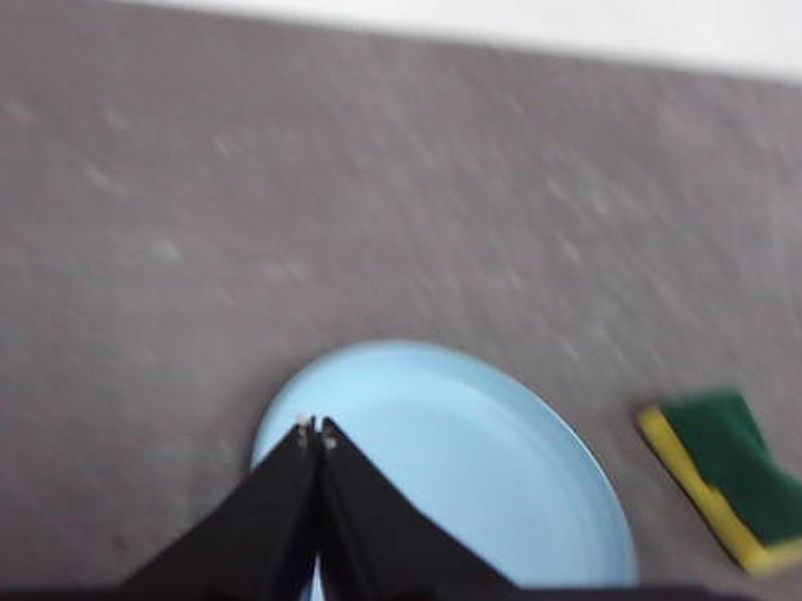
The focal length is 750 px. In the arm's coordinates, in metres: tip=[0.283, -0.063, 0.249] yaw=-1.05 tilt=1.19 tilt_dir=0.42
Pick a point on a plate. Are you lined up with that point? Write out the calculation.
Plate: pixel (460, 435)
Spot straight below the gripper: below the picture
Offset right in the picture: about 0.146 m
Offset up in the picture: about 0.195 m
Picture right, in the arm's axes = (cos(yaw), sin(yaw)) = (cos(-1.05), sin(-1.05)) = (0.498, -0.867)
Picture up, in the arm's axes = (-sin(yaw), cos(yaw)) = (0.867, 0.498)
Move = offset right * picture right + offset up * picture up = 0.146 * (0.498, -0.867) + 0.195 * (0.867, 0.498) = (0.242, -0.029) m
Target = tip + move = (0.283, -0.063) + (0.242, -0.029) = (0.525, -0.092) m
Distance to move = sqrt(0.242^2 + (-0.029)^2) = 0.244 m
Lined up (within 0.02 m)? 0.244 >= 0.02, so no
